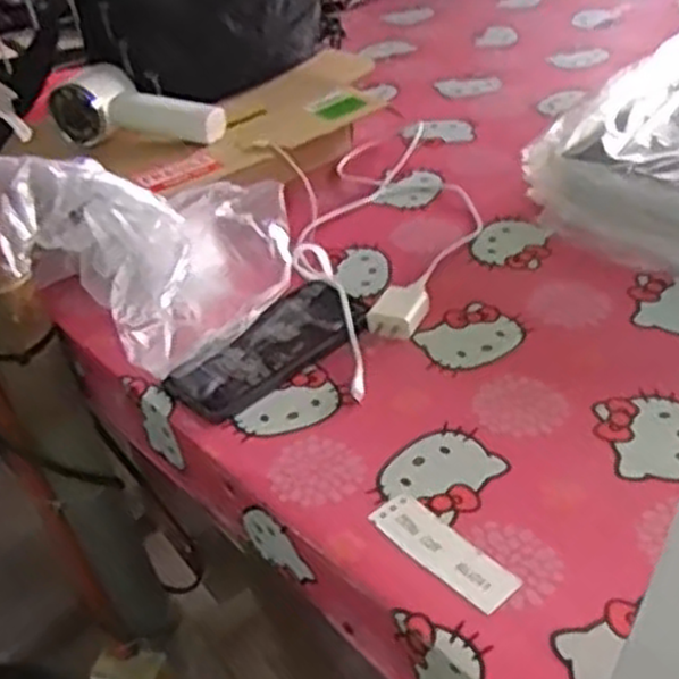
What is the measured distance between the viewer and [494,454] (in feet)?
1.91

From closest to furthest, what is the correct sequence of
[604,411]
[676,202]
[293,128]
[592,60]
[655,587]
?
[655,587] → [604,411] → [676,202] → [293,128] → [592,60]

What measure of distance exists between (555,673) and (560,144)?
1.615 feet

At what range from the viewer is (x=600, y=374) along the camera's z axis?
628 millimetres

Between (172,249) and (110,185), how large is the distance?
79 mm

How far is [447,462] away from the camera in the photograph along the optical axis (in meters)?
0.58

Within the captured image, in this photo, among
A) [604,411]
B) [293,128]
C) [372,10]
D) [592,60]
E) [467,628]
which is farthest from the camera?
[372,10]

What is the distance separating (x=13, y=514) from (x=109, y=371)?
848mm

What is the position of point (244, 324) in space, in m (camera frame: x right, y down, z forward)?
(-0.074, -0.011, 0.718)

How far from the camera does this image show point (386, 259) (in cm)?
80.1

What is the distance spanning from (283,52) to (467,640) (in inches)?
27.37

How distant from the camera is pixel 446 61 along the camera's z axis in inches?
46.45

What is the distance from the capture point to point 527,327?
2.256 feet

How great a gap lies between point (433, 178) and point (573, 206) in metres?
0.18

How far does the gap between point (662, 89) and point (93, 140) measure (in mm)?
536

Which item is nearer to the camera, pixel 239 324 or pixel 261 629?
pixel 239 324

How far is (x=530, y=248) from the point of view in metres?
0.78

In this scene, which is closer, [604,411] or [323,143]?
[604,411]

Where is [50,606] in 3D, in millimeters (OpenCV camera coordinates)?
(-501, 469, 1553)

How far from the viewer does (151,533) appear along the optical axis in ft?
4.81

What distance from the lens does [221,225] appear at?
746mm

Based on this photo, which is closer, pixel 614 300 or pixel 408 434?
pixel 408 434

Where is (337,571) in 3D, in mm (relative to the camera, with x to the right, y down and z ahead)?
(-1, 143, 533)
